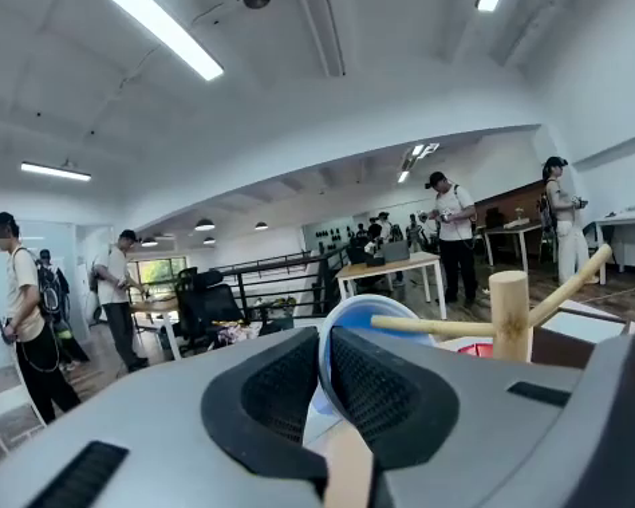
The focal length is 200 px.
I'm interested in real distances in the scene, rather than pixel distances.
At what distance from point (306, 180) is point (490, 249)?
4516mm

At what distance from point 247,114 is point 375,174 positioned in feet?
11.57

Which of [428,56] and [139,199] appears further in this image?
[139,199]

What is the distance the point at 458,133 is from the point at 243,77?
3288 mm

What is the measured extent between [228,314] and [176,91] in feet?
11.10

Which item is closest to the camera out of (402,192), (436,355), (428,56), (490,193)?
(436,355)

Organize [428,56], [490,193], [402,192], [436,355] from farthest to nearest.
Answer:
[402,192] → [490,193] → [428,56] → [436,355]

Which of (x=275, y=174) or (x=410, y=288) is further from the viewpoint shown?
(x=410, y=288)

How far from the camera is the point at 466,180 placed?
4.02 m

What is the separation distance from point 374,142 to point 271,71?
192.3 cm

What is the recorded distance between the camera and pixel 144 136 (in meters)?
2.87

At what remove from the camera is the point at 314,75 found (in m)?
2.46

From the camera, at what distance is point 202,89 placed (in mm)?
2328

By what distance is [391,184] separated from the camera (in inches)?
196.34

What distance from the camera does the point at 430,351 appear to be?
0.08 m

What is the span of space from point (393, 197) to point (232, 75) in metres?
4.49

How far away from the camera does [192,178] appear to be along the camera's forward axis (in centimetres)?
308.9

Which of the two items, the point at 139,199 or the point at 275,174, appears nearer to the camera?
the point at 275,174

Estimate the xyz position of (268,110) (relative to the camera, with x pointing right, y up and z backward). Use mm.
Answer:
(-783, 2230, -2681)

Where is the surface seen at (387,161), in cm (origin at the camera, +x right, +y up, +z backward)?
(185.5, 240.3, -481.9)

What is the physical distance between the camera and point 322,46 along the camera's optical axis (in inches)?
72.08

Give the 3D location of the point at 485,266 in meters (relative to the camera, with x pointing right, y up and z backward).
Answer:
(3.542, -0.342, -3.596)

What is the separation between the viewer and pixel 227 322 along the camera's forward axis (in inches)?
71.07
